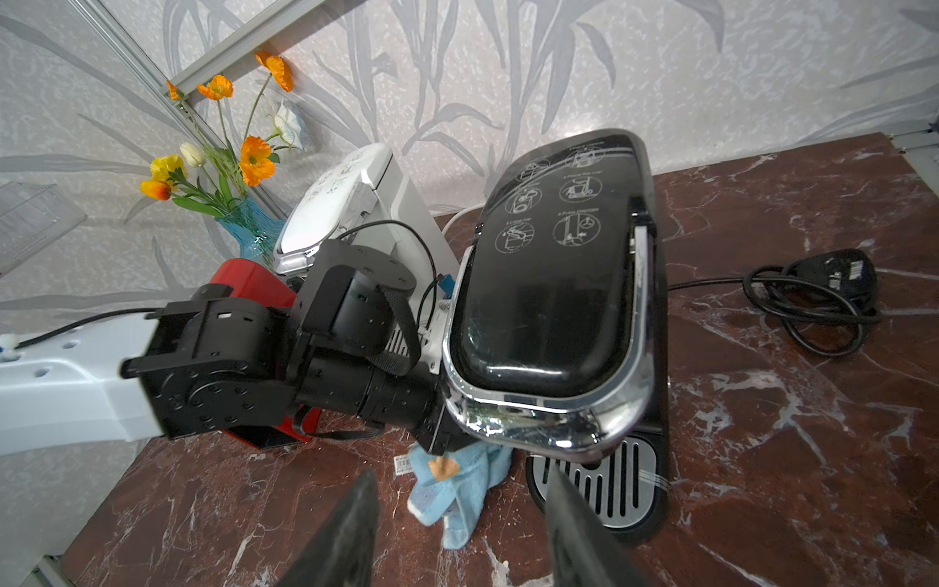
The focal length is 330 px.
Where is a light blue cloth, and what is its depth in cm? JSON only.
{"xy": [451, 498], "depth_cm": 31.6}
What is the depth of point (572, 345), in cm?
13.2
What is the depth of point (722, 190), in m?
0.45
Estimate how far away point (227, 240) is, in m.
0.81
